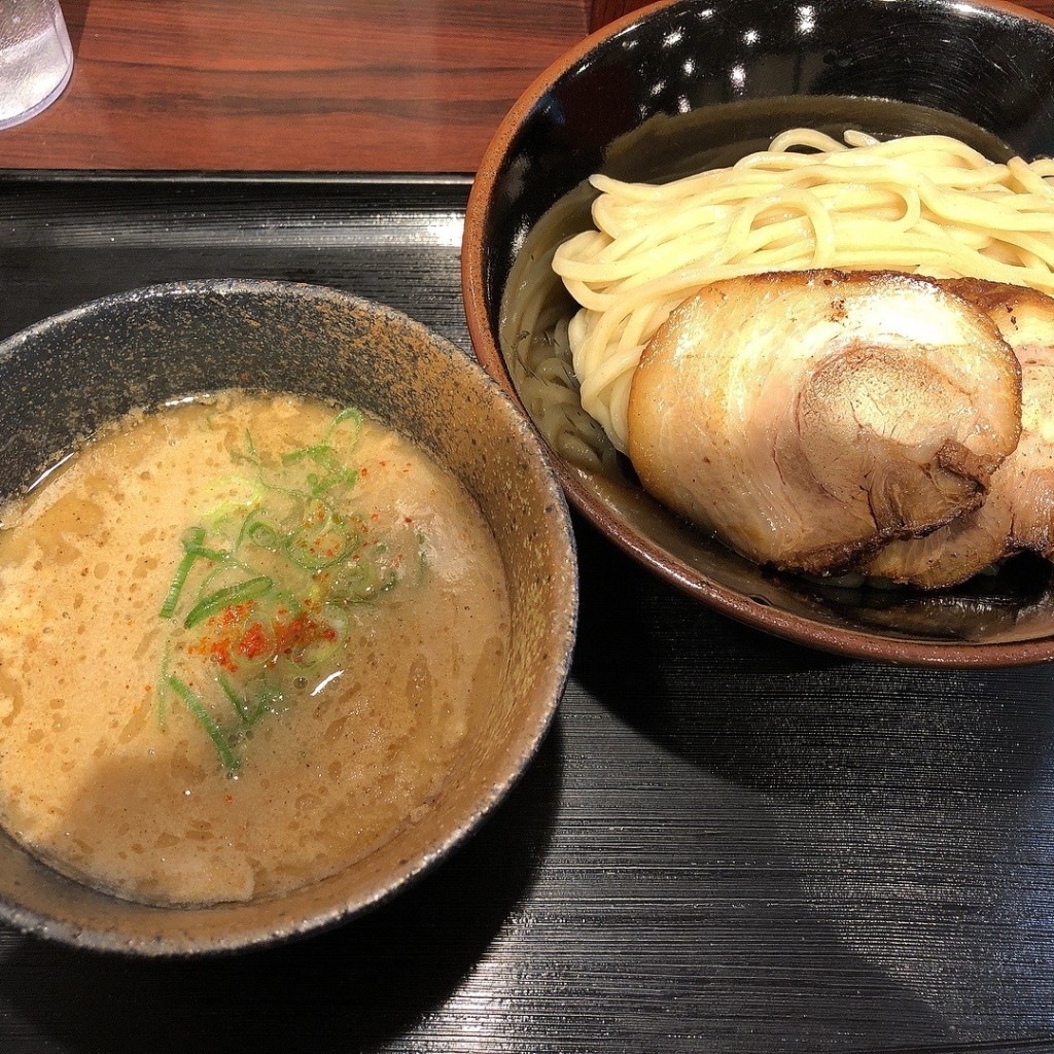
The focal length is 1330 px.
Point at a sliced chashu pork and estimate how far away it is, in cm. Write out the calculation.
Position in the image: (821, 413)
Opposite edges: (628, 429), (1017, 397)
Apparent size = √((1017 - 628)² + (429 - 397)²) = 390 px
Physical size ≈ 9.0 cm
Depth = focal length × physical size / apparent size = 1330 × 9.0 / 390 = 30.7 cm
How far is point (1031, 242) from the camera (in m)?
0.351
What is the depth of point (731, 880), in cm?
31.5
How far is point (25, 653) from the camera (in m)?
0.286
